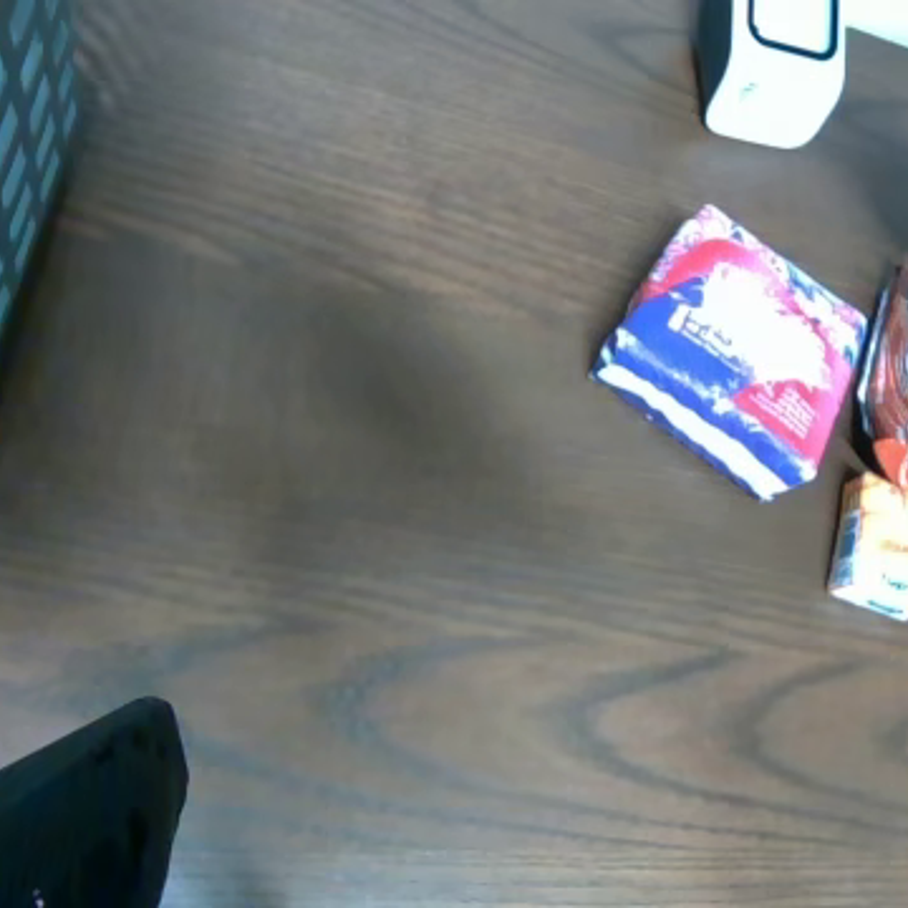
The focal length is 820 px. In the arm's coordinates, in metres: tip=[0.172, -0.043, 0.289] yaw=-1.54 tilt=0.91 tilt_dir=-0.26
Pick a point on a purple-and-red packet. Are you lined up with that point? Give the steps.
Purple-and-red packet: pixel (732, 344)
Spot straight below the gripper: (327, 786)
Offset right in the picture ≈ 0.188 m
Offset up in the picture ≈ 0.235 m
Picture right, in the arm's axes = (cos(yaw), sin(yaw)) = (cos(-1.54), sin(-1.54)) = (0.031, -1.000)
Picture up, in the arm's axes = (-sin(yaw), cos(yaw)) = (1.000, 0.031)
Move = offset right × picture right + offset up × picture up = 0.188 × (0.031, -1.000) + 0.235 × (1.000, 0.031) = (0.241, -0.181) m
Goal = tip + move = (0.172, -0.043) + (0.241, -0.181) = (0.413, -0.224) m
Length of the move = √(0.241² + (-0.181)²) = 0.301 m
Lined up (within 0.02 m)? 0.301 ≥ 0.02, so no
